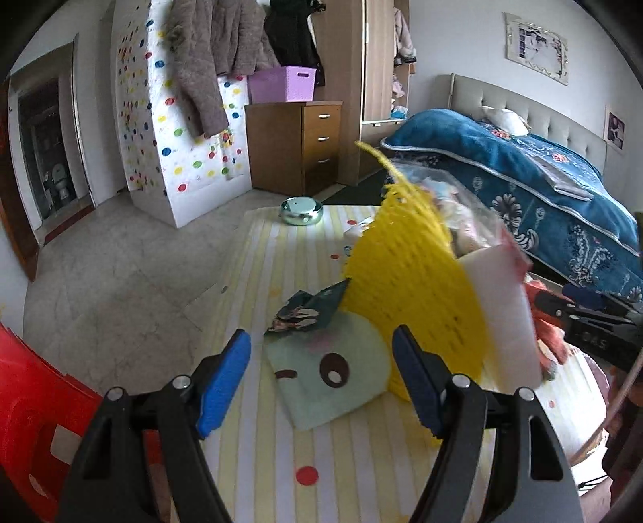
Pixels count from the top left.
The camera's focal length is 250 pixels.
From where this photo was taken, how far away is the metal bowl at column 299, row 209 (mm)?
367 millimetres
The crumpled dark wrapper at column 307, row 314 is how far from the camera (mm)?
189 millimetres
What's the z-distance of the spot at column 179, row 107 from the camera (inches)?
35 inches
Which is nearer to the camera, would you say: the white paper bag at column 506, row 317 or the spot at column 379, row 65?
the white paper bag at column 506, row 317
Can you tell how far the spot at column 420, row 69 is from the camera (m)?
1.70 metres
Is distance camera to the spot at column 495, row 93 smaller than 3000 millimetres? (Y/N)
Y
